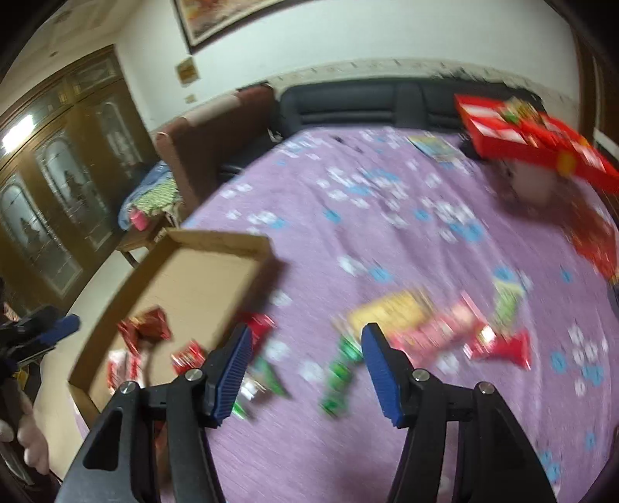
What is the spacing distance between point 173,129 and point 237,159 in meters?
0.441

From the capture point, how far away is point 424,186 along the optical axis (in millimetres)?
328

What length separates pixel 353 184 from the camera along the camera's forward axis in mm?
370

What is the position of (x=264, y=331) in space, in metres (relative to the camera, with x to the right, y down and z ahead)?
(-0.040, 0.062, 0.220)

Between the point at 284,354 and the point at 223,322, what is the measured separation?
6.3cm

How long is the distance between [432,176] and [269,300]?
313 mm

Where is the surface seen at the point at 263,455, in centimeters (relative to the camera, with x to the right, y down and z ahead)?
(-3.4, 15.2, 14.5)

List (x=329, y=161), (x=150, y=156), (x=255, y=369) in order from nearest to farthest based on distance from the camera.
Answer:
(x=255, y=369) → (x=329, y=161) → (x=150, y=156)

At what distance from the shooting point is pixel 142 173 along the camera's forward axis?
2433 millimetres

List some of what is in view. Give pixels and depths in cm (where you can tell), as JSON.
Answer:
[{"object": "wooden glass cabinet", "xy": [58, 174]}, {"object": "yellow packet", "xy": [391, 309], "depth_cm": 20.2}, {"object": "tray", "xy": [217, 241], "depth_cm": 30.8}]

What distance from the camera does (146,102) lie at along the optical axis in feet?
6.417

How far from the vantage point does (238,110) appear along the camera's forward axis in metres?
1.260

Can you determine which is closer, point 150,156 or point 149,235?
point 149,235

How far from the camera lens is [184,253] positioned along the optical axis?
342 millimetres

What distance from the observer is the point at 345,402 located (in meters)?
0.166

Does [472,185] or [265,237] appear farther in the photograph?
[472,185]

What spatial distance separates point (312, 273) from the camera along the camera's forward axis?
0.264 m

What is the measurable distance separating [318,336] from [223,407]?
0.152 metres
